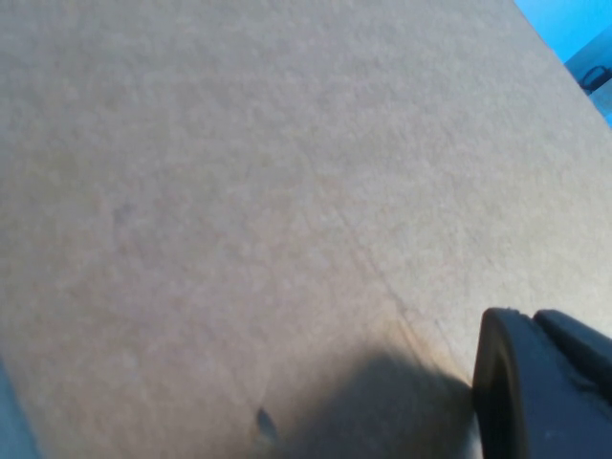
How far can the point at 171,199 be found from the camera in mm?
119

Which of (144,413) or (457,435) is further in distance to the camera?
(457,435)

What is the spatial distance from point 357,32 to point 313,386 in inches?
5.61

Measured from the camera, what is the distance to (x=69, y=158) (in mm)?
109

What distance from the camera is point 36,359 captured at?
0.09 metres

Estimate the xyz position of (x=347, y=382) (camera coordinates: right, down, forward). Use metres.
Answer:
(0.010, 0.031, 0.124)

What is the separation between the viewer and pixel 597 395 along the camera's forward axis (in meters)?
0.08

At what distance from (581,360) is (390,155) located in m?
0.10

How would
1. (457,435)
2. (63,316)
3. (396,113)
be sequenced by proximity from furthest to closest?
1. (396,113)
2. (457,435)
3. (63,316)

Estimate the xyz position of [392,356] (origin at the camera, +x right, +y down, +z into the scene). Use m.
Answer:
(0.022, 0.028, 0.137)

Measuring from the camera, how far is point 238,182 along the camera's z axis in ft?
0.44

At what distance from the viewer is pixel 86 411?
0.291 ft

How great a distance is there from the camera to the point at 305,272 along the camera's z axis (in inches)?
5.23

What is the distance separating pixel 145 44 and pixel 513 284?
5.23 inches

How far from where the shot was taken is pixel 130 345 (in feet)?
0.32

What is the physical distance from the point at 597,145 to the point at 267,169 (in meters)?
0.24

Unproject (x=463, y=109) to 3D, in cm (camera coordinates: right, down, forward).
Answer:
(6.6, -5.2, 23.5)

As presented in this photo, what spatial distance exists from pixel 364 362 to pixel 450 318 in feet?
0.13

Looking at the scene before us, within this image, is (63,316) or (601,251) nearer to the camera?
(63,316)

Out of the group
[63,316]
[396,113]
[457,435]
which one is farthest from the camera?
[396,113]

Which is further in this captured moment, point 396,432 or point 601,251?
point 601,251

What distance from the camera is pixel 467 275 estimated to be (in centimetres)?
17.5

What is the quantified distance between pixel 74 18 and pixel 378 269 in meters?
0.09
